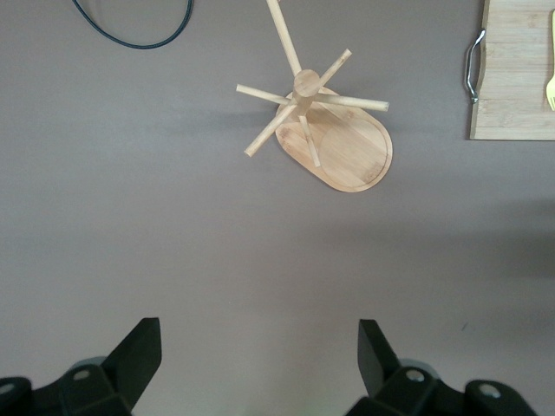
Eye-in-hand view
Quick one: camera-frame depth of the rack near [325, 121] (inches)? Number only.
22.9

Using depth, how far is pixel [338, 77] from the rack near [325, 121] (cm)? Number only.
7.8

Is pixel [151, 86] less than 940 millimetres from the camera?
yes

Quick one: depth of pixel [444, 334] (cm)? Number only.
65.8

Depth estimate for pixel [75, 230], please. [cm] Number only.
62.6

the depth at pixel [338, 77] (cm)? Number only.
57.5

